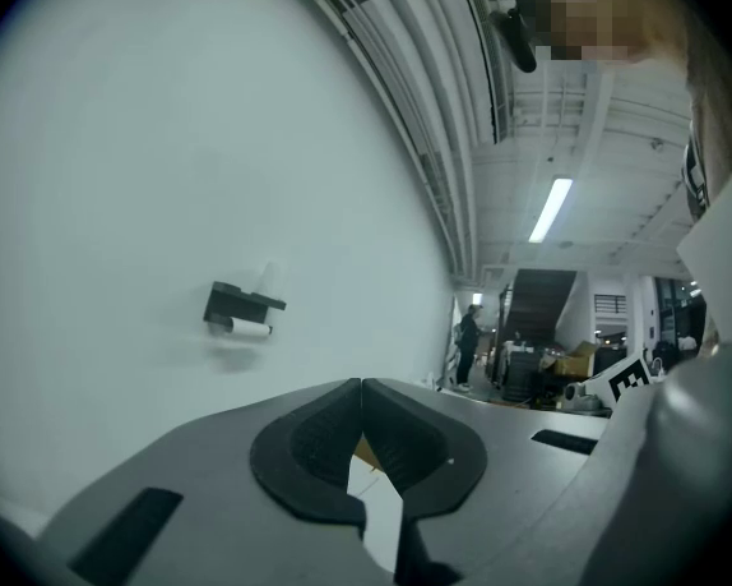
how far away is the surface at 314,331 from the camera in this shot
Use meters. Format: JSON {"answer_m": 0.710}
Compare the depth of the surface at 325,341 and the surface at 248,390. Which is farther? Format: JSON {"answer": "surface at 325,341"}
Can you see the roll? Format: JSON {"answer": true}
